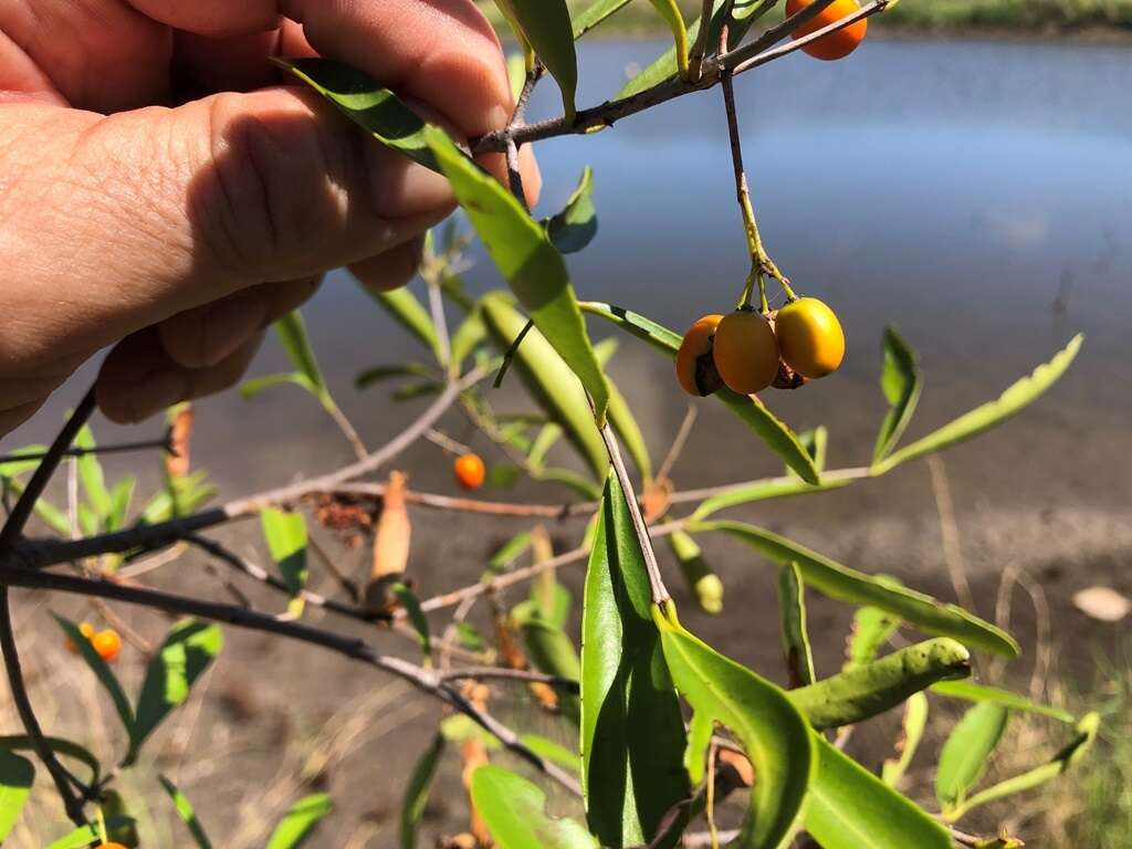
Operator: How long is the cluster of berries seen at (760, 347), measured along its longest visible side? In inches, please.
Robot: Around 0.9 inches.
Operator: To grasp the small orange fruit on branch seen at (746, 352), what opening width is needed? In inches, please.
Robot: Around 0.3 inches.
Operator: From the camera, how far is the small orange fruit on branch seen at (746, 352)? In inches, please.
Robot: Around 5.7 inches.
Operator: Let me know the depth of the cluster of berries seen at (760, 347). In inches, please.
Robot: Around 5.6 inches.
